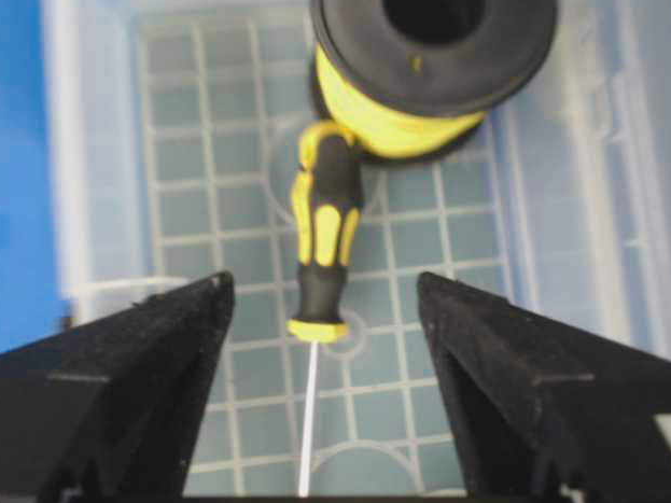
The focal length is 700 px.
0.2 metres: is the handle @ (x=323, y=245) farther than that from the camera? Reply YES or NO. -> YES
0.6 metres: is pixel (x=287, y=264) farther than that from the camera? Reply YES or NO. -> NO
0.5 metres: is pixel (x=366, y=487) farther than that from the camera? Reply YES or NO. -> NO
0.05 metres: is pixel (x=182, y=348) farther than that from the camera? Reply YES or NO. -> YES
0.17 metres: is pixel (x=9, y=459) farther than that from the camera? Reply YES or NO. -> NO
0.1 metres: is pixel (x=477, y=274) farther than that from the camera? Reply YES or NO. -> YES
